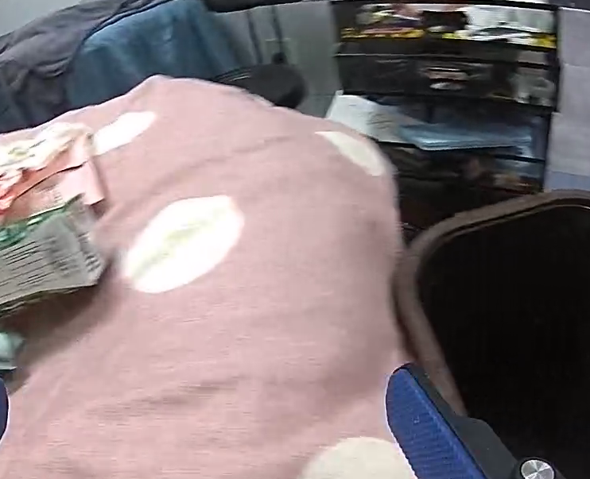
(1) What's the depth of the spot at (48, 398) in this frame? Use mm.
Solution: 219 mm
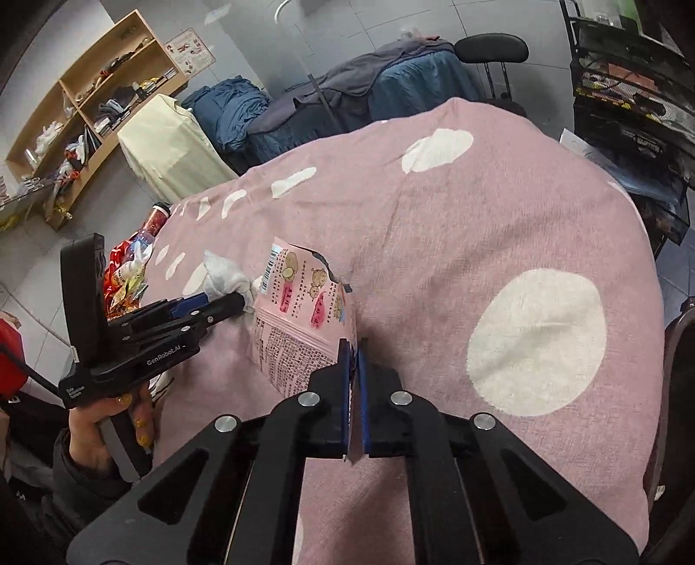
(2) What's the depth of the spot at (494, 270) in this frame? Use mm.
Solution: 121 mm
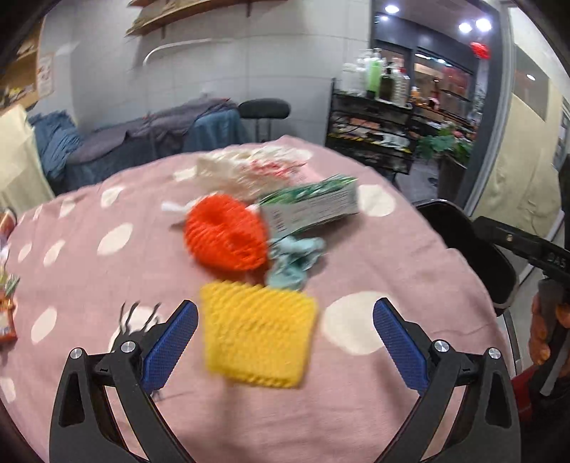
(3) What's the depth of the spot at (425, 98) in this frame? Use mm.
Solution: 2914 mm
